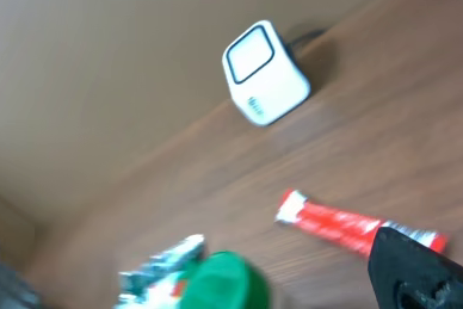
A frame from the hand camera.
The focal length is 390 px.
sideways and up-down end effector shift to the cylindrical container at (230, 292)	2.8 cm right; 13.3 cm down
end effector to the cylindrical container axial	9.5 cm
